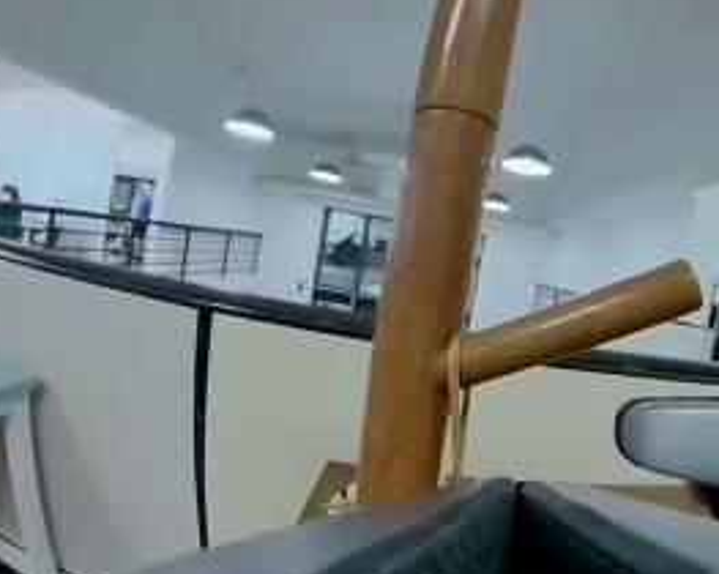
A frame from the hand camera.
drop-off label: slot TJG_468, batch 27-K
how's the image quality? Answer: it's a bit soft and low-res, especially in the background, but the room is well lit.
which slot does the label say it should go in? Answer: slot TJG_468
Depth-wise, which is further back, the spot at x=384, y=15 or the point near x=449, y=132? Answer: The spot at x=384, y=15 is further.
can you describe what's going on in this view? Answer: a wooden post with a peg sticking out to one side stands close to the camera, with a loop of cord hanging from the peg. behind it is a pale partition with a dark top edge, and beyond that a big white room with railings and hanging lamps. parts of a gripper show along the bottom and right edges.
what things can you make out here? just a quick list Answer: wooden post with peg, cord, partition, railings, hanging lamps, glass door or window
